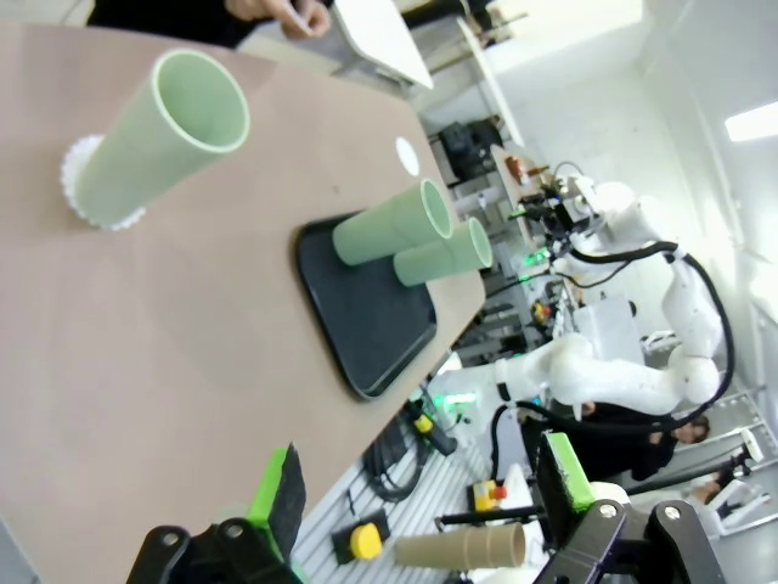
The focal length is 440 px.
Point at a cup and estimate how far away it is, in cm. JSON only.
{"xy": [411, 219], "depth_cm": 56.5}
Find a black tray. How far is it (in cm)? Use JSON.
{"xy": [377, 321], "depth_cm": 69.2}
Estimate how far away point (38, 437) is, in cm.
24.1
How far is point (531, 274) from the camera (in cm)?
244.5
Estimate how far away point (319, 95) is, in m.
0.74
